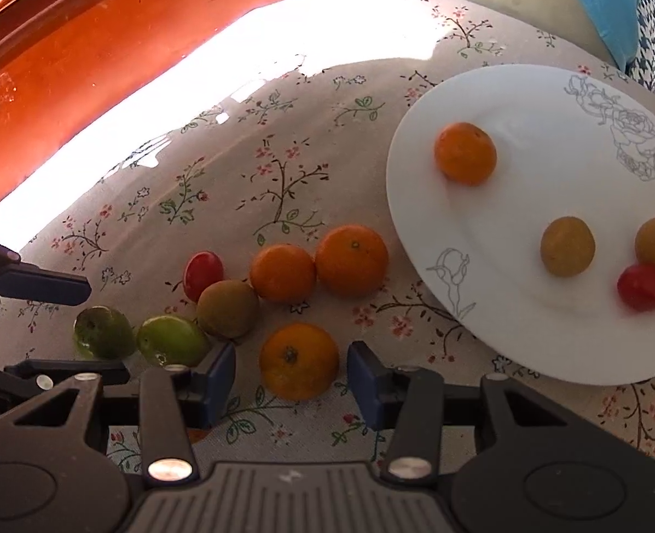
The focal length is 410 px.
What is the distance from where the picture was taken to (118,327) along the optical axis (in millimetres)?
170

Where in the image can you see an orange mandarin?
(299, 360)

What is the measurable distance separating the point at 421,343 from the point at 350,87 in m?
0.18

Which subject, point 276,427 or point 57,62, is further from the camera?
point 57,62

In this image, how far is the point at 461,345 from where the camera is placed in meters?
0.17

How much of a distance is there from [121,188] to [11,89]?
0.496 ft

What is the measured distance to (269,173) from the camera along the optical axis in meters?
0.24

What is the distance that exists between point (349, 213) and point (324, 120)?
7.8cm

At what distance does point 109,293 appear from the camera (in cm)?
20.8

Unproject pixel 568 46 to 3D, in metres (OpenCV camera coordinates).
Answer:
(0.194, -0.167, 0.244)

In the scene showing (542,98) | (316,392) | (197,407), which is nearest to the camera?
(197,407)

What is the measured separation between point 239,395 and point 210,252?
0.07m

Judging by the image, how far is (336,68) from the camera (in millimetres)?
277

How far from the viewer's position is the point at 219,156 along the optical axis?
24.7cm

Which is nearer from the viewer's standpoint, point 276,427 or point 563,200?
point 276,427

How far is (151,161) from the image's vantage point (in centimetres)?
26.1

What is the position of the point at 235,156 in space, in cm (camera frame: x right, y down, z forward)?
(-5.7, -6.9, 24.6)

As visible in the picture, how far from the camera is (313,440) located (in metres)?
0.15

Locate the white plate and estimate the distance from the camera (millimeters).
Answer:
(563,357), 142 millimeters
